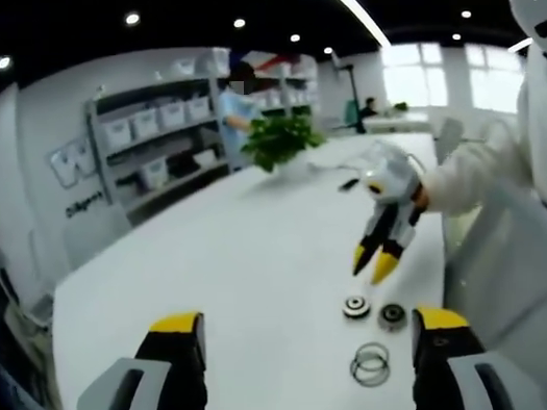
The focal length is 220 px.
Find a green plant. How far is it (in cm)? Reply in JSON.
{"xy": [276, 137], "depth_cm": 83.2}
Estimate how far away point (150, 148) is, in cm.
209.2
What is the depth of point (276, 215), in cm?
67.5
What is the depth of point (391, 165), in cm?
29.0
